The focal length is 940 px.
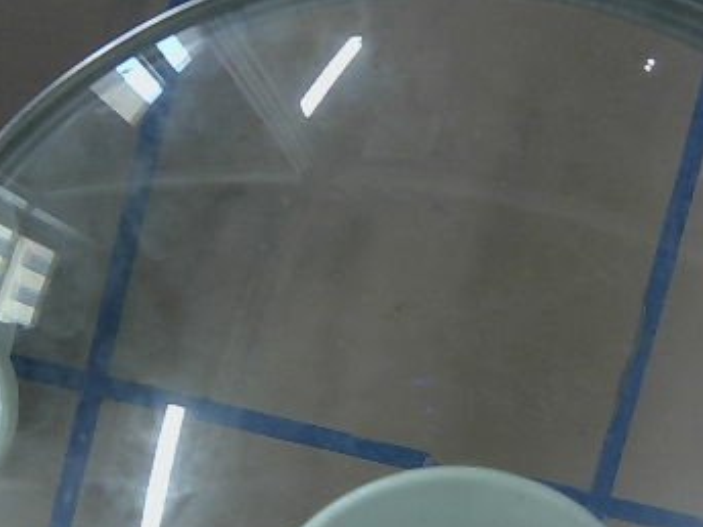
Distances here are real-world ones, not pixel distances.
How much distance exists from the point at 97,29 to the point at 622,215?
236 mm

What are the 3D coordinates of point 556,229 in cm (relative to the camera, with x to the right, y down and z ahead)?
(8.7, -1.4, 39.7)

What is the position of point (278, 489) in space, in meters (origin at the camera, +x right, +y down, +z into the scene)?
(-0.032, 0.099, 0.411)

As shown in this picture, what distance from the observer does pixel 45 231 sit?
0.201m

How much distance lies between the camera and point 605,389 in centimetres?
43.6

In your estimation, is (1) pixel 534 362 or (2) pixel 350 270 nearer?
(2) pixel 350 270

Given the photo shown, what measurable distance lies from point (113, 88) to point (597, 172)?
245mm

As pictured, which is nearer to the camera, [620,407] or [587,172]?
[587,172]

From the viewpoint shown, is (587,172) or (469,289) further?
(469,289)

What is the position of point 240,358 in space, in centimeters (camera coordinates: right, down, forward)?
(-4.7, 4.0, 39.8)

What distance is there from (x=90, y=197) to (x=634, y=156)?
0.804ft

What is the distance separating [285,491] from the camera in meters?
0.412

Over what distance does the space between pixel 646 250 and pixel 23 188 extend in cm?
28.8

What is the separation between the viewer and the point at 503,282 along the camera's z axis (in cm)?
41.2

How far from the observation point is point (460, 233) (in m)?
0.400

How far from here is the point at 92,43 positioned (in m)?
0.415

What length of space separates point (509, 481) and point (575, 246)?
10.76 inches

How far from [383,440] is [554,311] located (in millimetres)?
98

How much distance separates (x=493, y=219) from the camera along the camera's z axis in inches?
15.60

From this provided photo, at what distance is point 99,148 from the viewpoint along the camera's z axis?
0.195 meters

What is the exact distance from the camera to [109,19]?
0.414m
